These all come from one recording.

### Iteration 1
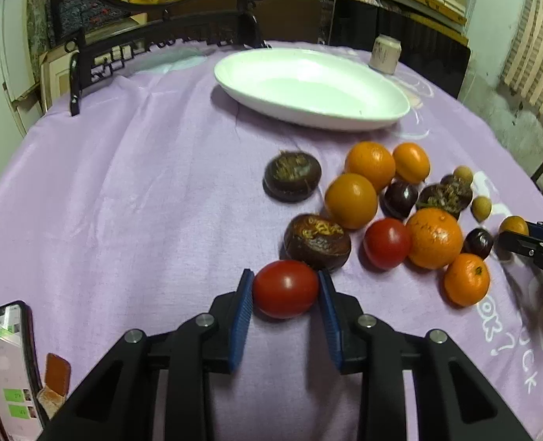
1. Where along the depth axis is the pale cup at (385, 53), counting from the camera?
about 15.7in

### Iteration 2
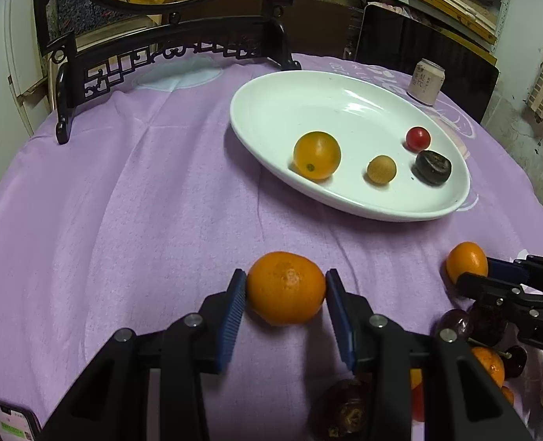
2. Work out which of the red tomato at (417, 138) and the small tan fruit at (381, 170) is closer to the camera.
the small tan fruit
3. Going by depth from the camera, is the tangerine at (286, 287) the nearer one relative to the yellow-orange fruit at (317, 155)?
yes
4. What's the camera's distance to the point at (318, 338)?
about 4.8in
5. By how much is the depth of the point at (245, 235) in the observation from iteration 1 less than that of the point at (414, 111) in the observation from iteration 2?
4.3in

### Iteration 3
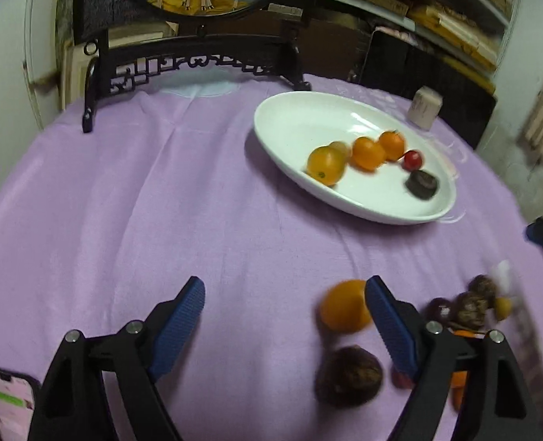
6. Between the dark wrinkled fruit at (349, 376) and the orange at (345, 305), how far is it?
about 1.6in
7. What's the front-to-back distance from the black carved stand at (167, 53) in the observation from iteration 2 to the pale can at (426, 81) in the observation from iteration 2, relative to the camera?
about 2.3in
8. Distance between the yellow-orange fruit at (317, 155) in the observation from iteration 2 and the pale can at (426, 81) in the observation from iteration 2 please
about 15.5in
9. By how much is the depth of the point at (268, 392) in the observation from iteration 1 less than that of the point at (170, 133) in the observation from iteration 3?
6.1in
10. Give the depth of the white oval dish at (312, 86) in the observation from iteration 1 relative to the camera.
about 11.9in
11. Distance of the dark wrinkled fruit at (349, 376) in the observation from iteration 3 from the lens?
about 4.1in
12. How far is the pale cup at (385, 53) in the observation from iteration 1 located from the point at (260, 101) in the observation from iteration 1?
about 16.7in
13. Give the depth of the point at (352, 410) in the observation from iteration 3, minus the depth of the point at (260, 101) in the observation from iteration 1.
-3.6in
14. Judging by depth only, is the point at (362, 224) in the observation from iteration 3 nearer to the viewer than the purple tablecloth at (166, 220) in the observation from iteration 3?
no
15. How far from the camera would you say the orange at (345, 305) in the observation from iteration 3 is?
about 5.0in
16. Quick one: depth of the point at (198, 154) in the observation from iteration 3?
about 9.4in
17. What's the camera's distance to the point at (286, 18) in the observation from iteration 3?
about 30.8in
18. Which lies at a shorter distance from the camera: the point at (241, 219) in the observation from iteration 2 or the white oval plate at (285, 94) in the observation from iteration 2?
the point at (241, 219) in the observation from iteration 2
